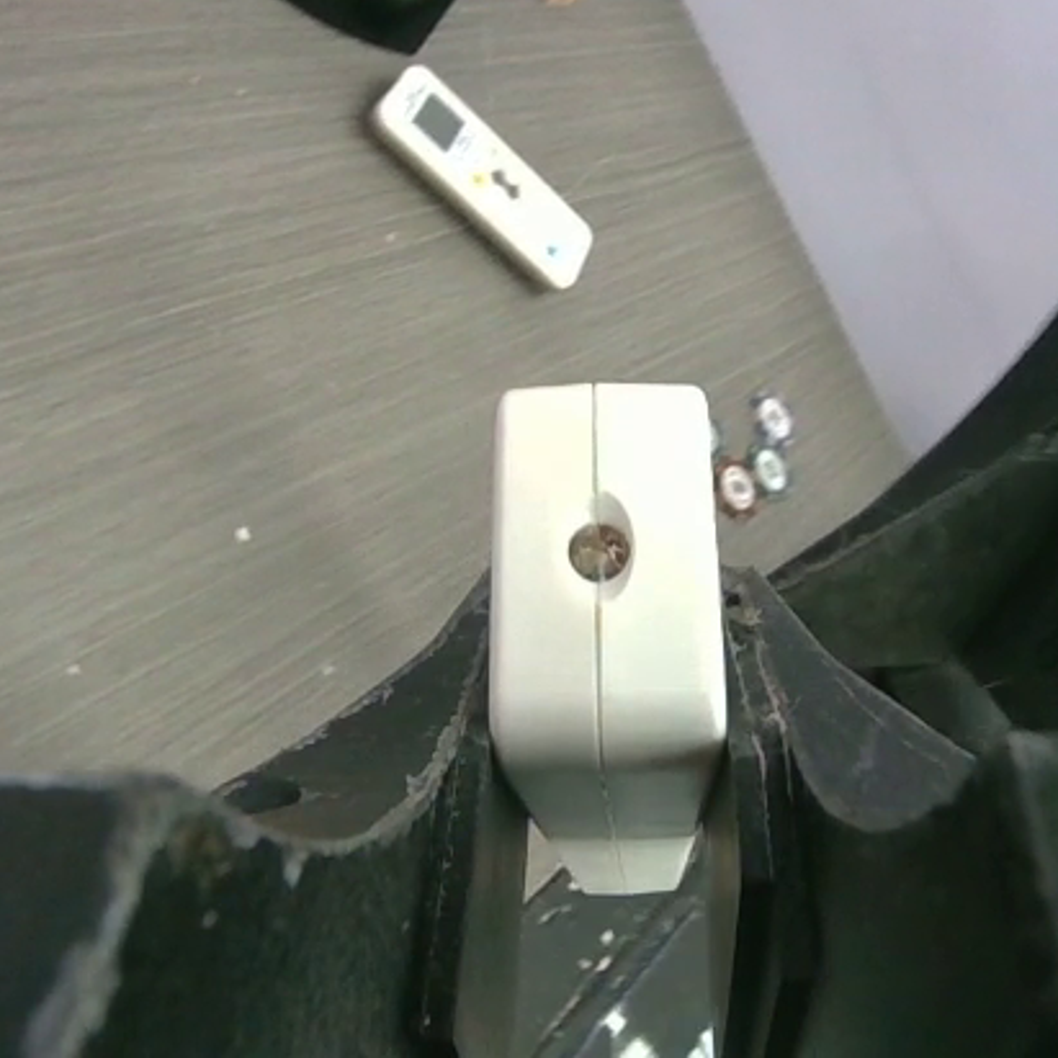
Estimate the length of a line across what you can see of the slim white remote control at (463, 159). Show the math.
Actual span ≈ 13.0 cm
Edge pixels: (391, 91), (580, 269)
Apparent span = sqrt((580 - 391)^2 + (269 - 91)^2) = 260 px
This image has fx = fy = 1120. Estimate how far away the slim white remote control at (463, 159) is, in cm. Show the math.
Distance = focal length * actual span / apparent span = 1120 * 13.0 / 260 = 56.0 cm
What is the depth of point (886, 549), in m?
0.225
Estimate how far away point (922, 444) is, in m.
0.856
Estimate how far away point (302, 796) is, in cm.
7.6
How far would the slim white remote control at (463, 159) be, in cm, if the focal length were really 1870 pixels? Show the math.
Distance = focal length * actual span / apparent span = 1870 * 13.0 / 260 = 93.5 cm
